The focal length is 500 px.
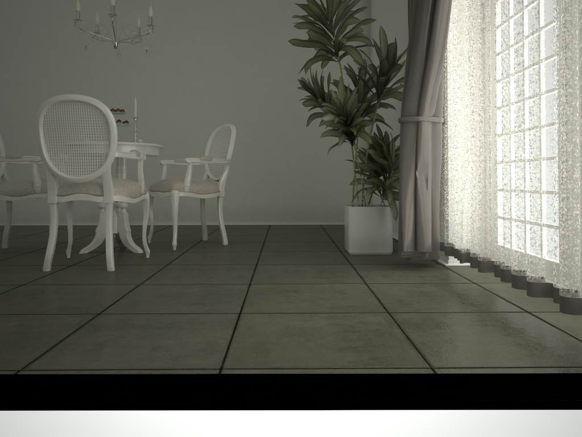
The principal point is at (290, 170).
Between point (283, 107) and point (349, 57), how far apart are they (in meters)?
1.04

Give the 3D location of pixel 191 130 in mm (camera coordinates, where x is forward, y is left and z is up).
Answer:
(6259, 1244, 511)

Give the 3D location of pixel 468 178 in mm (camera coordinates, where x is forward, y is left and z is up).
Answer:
(2723, -964, -40)

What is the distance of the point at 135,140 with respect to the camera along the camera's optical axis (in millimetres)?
3795

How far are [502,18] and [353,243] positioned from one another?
1.98 metres

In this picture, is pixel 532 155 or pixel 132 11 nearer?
pixel 532 155

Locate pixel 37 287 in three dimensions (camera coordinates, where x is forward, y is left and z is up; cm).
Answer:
(259, 131, -60)

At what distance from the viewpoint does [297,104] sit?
6.28 metres

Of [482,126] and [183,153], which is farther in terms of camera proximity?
[183,153]

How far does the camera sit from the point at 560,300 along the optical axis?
173 cm

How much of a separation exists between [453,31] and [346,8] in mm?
1079

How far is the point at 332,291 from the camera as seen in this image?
8.20 ft

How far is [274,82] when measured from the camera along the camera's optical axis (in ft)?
20.6

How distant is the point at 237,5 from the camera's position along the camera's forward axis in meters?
6.29

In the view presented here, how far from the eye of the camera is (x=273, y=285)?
2636 millimetres

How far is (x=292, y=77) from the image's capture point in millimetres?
6286

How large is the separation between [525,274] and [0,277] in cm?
275

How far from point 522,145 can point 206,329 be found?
1.46 metres

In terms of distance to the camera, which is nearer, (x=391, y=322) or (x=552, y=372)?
(x=552, y=372)

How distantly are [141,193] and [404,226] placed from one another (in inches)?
69.4

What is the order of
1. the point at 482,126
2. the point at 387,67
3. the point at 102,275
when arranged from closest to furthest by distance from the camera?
the point at 482,126
the point at 102,275
the point at 387,67

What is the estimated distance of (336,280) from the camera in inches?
108

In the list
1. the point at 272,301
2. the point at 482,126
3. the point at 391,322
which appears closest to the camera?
the point at 391,322
